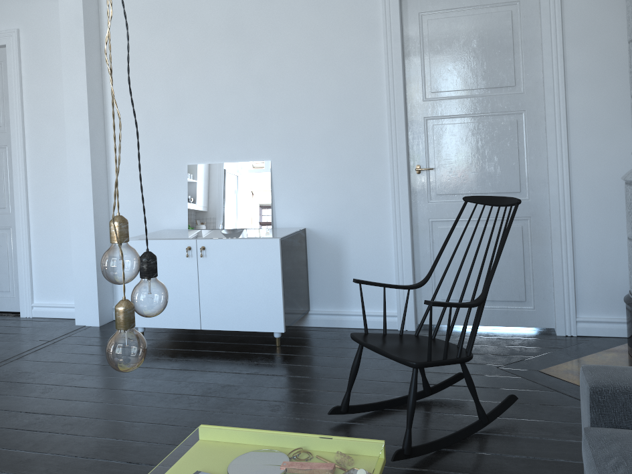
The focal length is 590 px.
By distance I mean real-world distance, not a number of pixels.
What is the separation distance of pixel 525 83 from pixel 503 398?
2.04 metres

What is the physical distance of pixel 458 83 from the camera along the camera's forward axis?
13.0 ft

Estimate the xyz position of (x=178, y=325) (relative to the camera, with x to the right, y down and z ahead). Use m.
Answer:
(-0.94, 0.60, 4.16)

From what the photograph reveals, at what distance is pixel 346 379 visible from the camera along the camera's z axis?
3.41m

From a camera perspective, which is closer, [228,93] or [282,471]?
[228,93]

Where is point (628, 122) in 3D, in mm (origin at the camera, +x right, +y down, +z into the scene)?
(1982, -721, 3650)

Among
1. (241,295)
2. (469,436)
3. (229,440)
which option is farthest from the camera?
(229,440)

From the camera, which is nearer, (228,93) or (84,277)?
(228,93)

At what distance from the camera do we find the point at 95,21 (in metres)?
4.62

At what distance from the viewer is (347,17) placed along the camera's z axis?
13.3 ft

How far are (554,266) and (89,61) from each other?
12.4 feet

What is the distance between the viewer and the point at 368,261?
428 cm

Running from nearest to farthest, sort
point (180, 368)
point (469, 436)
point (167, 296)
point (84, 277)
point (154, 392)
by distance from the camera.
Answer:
point (167, 296)
point (469, 436)
point (154, 392)
point (180, 368)
point (84, 277)

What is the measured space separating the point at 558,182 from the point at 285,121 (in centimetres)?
194

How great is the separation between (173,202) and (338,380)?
2085mm

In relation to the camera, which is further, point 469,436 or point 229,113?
point 229,113

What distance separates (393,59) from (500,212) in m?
1.29

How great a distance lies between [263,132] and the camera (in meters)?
4.38

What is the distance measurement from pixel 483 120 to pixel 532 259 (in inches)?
39.2

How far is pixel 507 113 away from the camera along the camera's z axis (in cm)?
390

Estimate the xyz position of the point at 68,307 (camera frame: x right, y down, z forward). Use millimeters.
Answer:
(-2078, 585, 5092)

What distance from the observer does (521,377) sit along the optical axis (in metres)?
3.30

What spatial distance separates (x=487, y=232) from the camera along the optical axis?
406cm
